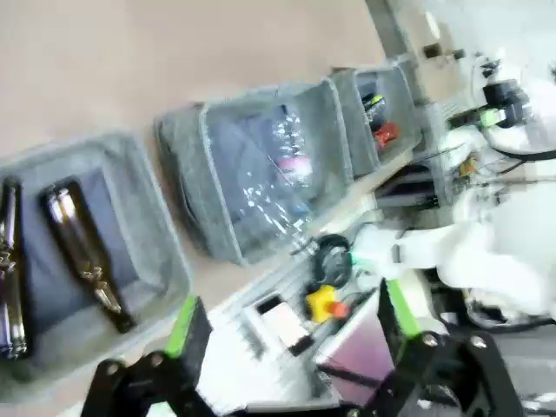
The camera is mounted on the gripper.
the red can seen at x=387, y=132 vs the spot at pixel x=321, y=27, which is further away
red can seen at x=387, y=132
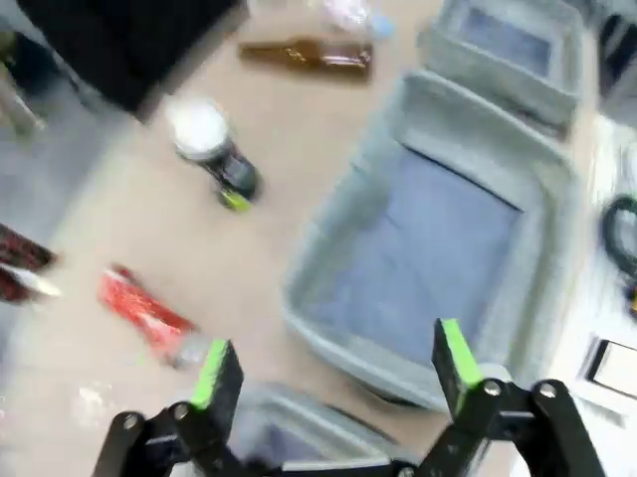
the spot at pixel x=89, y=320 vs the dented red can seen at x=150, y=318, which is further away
spot at pixel x=89, y=320
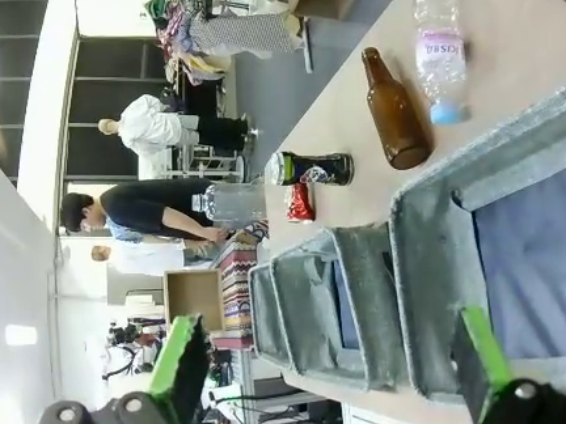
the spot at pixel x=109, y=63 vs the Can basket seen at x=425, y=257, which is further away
spot at pixel x=109, y=63
